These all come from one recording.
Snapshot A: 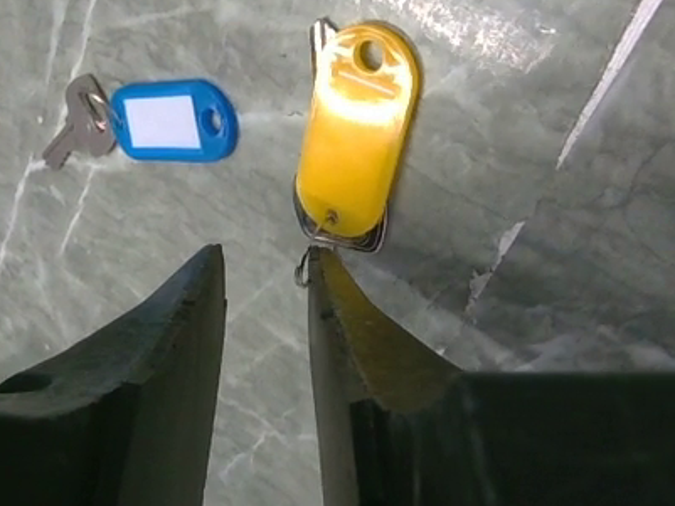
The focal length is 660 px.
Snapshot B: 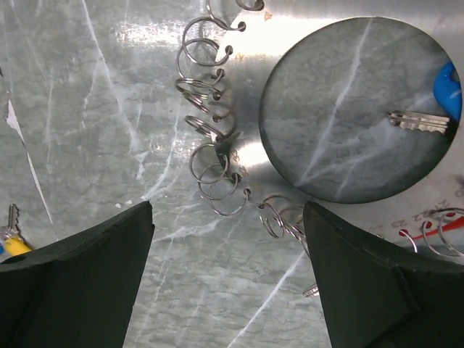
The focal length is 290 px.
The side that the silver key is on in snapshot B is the right.
